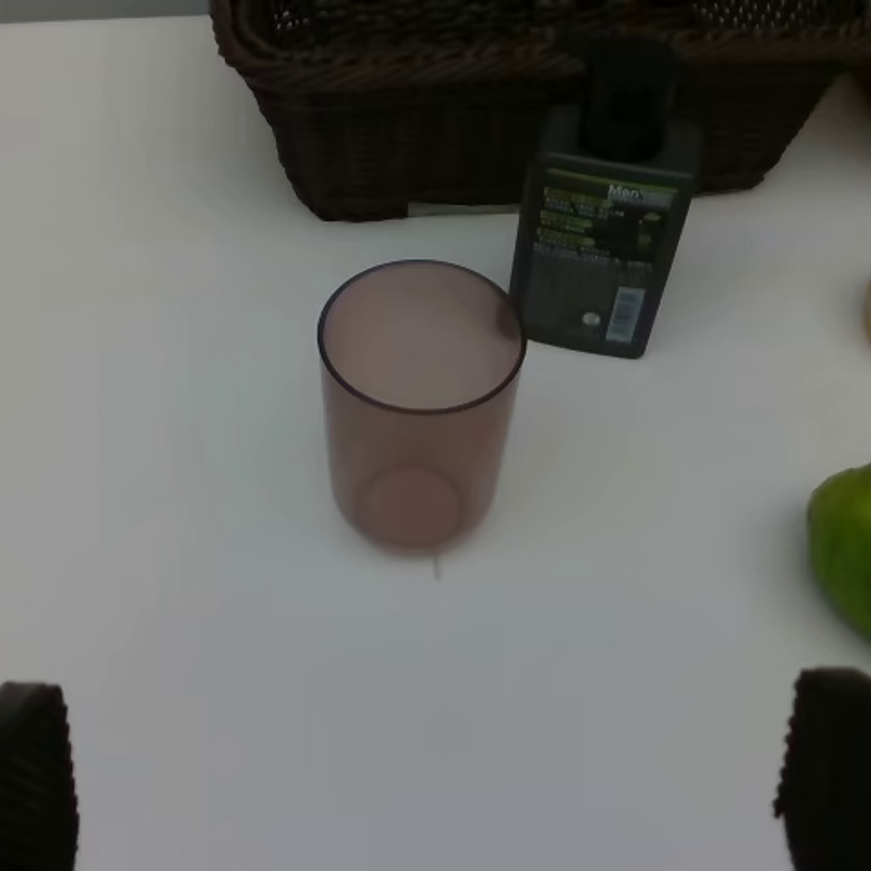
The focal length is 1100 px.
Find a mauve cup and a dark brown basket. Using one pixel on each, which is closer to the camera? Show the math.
Mauve cup: pixel (421, 340), depth ~ 38.9 cm
Dark brown basket: pixel (398, 104), depth ~ 46.5 cm
Comparison: 38.9 < 46.5
Closer to the camera: mauve cup
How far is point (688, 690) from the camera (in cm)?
39.1
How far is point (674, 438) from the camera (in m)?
0.461
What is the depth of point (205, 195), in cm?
53.8
